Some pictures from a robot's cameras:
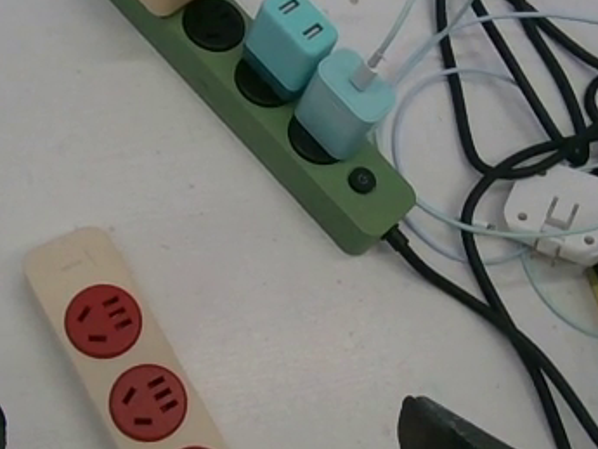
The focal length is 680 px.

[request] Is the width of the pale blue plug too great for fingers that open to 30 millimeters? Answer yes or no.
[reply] yes
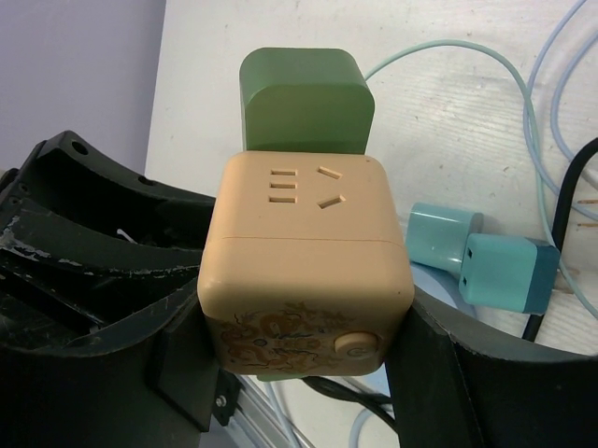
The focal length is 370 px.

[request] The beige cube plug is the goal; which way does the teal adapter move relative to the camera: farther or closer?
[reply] closer
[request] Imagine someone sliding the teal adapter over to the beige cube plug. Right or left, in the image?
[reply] left
